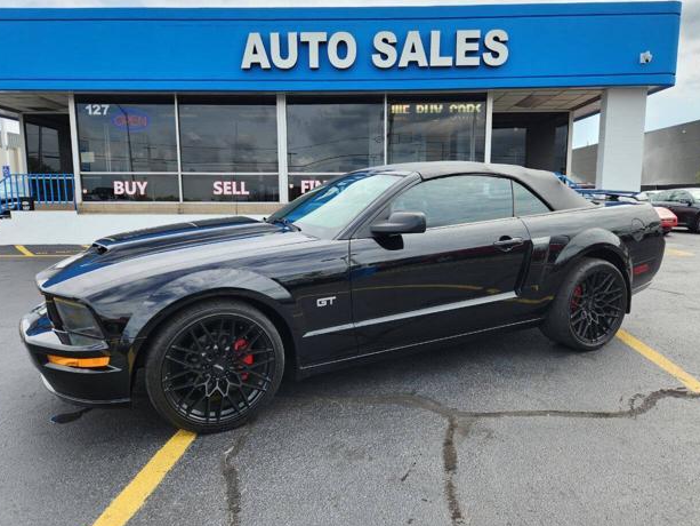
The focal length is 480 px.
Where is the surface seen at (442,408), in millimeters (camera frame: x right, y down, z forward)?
(585, 920, 3047)

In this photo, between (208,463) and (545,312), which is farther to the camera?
(545,312)

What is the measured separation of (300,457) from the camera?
2542mm

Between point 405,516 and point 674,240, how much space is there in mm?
13505

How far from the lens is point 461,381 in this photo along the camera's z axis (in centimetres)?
345

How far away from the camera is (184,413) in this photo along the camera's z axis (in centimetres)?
265

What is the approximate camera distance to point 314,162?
12.2 meters

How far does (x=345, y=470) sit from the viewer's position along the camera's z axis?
243cm

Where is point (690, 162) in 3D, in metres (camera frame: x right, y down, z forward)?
(25.67, -7.54, 36.43)

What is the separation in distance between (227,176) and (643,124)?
10.3 meters

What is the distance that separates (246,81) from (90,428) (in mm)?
9929

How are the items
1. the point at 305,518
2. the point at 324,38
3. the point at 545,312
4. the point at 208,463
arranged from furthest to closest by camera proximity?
1. the point at 324,38
2. the point at 545,312
3. the point at 208,463
4. the point at 305,518

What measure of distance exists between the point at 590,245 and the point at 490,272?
3.24 ft

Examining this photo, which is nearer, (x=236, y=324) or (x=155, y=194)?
(x=236, y=324)

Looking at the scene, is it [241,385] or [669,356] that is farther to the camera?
[669,356]

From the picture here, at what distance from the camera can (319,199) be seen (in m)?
3.76

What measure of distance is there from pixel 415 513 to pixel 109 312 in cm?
175

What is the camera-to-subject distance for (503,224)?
351 centimetres

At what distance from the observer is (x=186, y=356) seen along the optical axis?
103 inches

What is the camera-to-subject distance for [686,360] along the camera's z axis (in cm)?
384

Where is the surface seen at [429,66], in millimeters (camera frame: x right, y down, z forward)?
(1849, -4527, 11147)

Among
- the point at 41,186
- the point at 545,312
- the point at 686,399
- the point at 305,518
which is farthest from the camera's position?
the point at 41,186

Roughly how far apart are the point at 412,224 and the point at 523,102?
41.9ft
